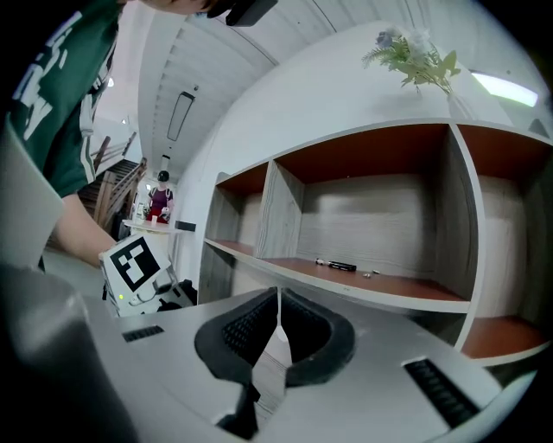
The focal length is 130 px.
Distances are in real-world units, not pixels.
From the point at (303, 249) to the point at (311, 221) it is 78 millimetres.
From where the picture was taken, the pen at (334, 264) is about 244 millimetres away.
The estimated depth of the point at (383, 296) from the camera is 105 millimetres.
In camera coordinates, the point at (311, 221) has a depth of 337 millimetres.
